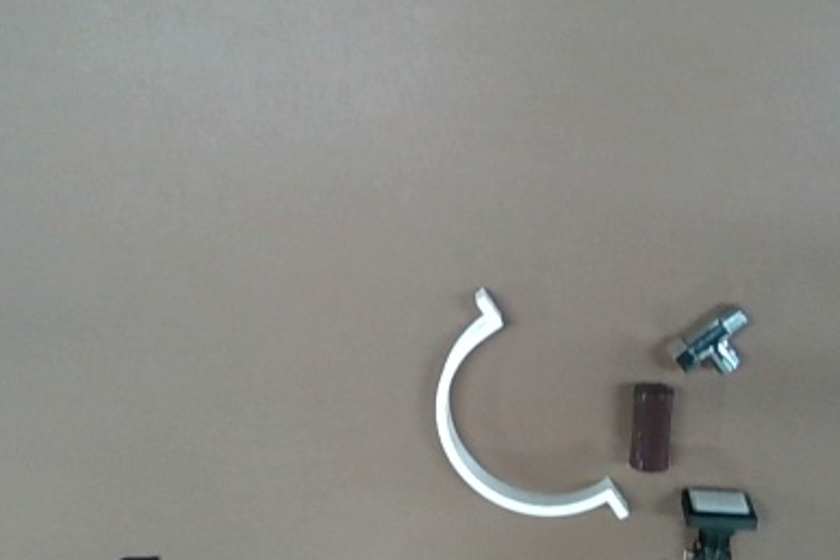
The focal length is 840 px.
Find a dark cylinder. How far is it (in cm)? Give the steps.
Pixel: (654, 400)
Edges: (648, 472), (654, 385)
Size in pixels = √((654 - 648)² + (472 - 385)²) = 87 px
Real size ≈ 6.4 cm
Distance from the camera = focal length · real size / size in pixels = 840 · 6.4 / 87 = 61.8 cm
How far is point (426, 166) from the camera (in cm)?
61.2
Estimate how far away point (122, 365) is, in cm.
66.4
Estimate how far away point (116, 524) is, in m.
0.692
